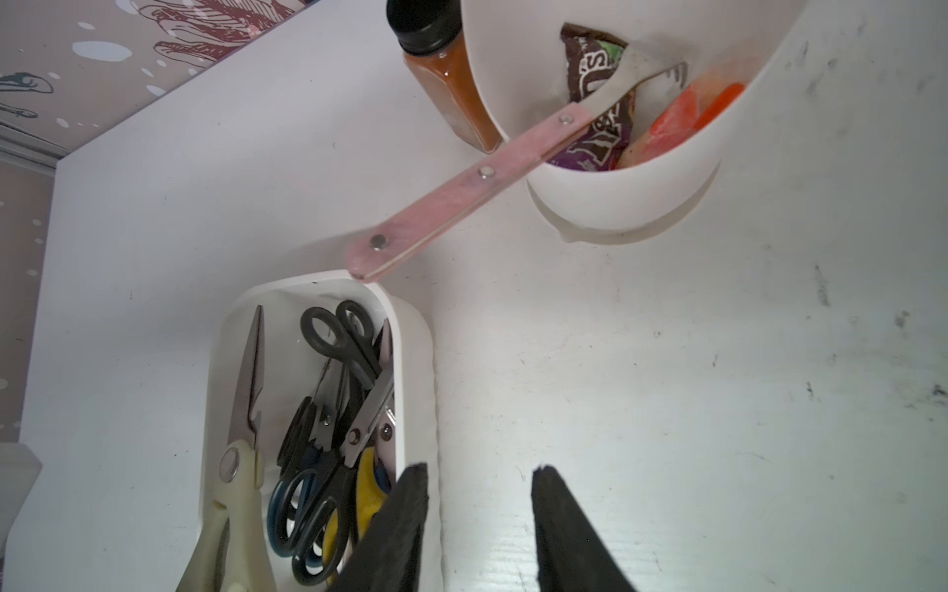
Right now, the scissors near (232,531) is 15.4 centimeters from the gripper tips.
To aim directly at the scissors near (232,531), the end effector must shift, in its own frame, down.
